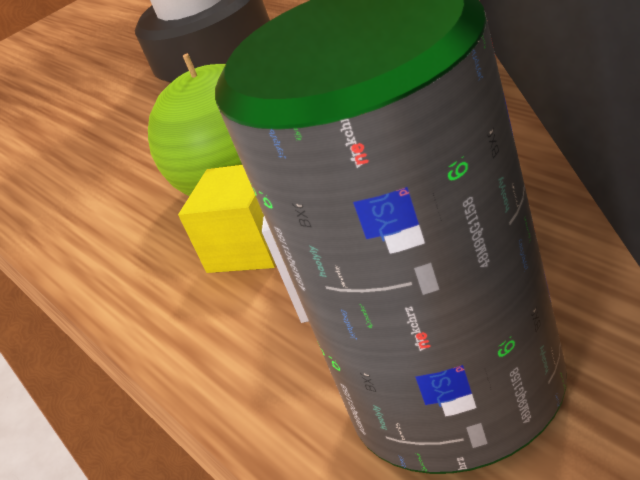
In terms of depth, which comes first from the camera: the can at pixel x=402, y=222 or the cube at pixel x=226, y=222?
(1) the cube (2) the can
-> 2
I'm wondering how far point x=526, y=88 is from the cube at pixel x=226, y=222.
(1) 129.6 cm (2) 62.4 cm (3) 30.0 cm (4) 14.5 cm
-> 4
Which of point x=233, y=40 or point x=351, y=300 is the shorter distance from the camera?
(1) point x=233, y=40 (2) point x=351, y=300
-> 2
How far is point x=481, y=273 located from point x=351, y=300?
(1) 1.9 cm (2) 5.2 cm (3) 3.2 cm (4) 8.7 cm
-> 3
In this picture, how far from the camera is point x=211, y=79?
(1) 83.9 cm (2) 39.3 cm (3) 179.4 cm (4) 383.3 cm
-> 2
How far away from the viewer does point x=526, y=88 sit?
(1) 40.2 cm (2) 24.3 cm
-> 1
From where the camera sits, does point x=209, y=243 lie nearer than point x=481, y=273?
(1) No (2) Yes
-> 1
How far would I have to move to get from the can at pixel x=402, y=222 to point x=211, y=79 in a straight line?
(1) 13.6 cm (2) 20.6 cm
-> 2
